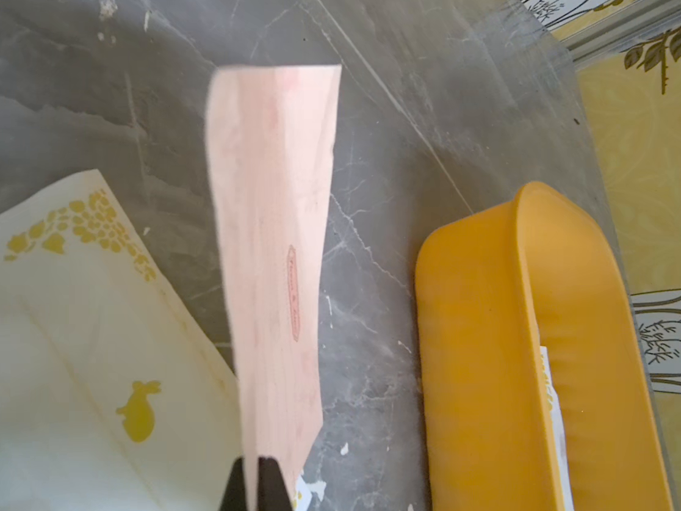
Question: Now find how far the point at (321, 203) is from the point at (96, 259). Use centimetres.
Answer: 11.7

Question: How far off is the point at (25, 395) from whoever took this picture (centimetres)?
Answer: 9.9

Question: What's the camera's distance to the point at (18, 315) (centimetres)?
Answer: 10.1

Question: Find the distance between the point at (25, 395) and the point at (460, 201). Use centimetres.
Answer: 29.4

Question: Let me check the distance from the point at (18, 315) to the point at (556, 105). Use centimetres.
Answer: 61.3

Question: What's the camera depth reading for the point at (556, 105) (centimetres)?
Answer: 57.1

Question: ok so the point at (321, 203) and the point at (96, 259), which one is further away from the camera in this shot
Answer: point at (321, 203)

